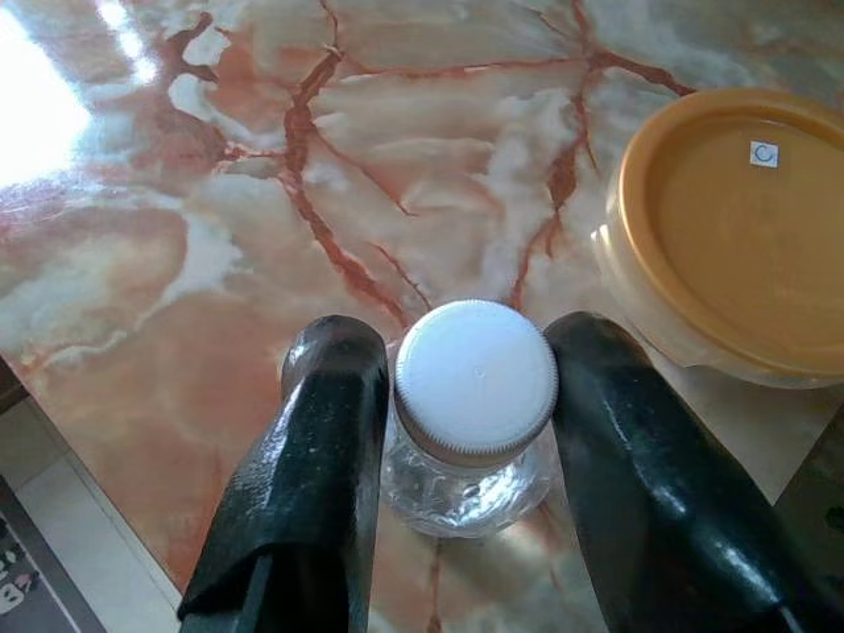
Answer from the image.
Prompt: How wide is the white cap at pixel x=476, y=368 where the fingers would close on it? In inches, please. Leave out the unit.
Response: 1.1

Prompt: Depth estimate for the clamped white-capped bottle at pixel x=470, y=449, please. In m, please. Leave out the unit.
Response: 0.089

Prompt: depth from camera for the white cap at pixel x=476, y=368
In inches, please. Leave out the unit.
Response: 3.7

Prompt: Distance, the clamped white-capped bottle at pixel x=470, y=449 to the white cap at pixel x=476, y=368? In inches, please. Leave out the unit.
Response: 0.5

